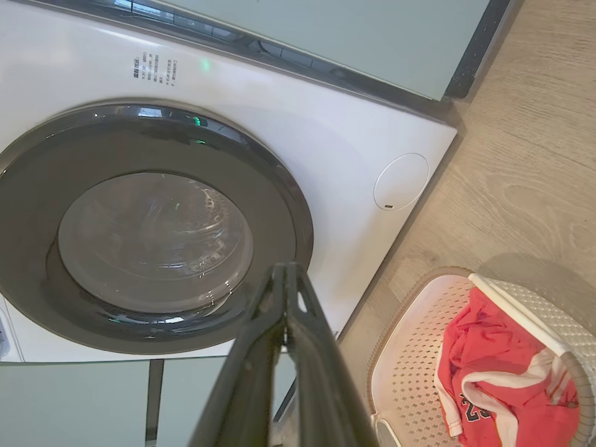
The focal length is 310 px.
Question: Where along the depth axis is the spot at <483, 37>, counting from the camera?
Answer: That's 481 millimetres.

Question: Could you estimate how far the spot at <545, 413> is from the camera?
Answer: It's about 327 millimetres away.

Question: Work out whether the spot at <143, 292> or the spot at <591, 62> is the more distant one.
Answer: The spot at <143, 292>, by depth.

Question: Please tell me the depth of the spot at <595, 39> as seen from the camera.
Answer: 391 millimetres from the camera.

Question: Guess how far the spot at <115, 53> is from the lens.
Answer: It's 336 millimetres away.

